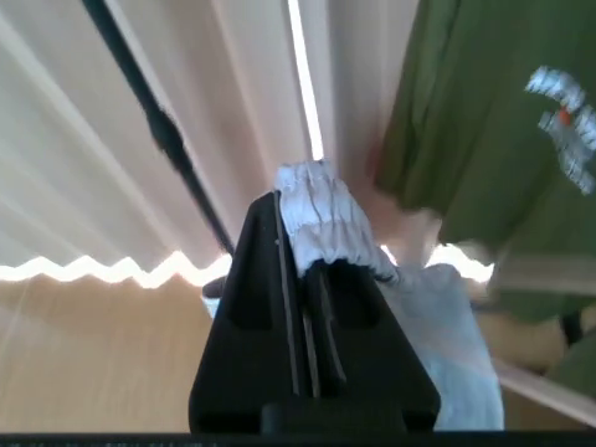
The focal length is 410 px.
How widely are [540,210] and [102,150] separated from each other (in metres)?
0.71

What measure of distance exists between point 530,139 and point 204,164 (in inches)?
20.95

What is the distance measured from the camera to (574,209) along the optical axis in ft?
1.65

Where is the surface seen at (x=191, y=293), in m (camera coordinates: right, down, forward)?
(-0.341, 0.222, 1.257)

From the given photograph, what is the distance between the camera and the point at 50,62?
0.56 meters

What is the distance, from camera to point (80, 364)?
1208mm

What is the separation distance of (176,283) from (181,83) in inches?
31.75

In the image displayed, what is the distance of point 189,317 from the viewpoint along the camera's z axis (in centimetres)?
122.5

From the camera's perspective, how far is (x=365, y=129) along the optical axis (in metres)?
0.74

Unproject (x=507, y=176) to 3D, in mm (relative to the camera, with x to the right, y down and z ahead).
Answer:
(278, -63, 575)

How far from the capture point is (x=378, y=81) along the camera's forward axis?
659 mm

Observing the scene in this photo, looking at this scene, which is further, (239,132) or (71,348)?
(71,348)

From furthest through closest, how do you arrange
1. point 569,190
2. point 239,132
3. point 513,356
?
point 513,356
point 239,132
point 569,190

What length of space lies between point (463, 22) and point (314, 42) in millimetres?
178

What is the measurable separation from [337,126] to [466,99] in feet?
0.68

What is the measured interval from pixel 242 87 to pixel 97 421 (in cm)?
103.9

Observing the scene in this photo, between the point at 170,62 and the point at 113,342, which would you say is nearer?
the point at 170,62

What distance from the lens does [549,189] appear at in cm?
53.6

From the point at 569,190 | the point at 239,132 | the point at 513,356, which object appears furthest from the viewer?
the point at 513,356

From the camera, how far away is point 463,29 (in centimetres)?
48.1

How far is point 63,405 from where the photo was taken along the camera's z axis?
1153 millimetres

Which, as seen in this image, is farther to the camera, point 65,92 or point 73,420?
point 73,420

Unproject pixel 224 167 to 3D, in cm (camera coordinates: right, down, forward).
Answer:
(-15.2, -11.4, 80.5)
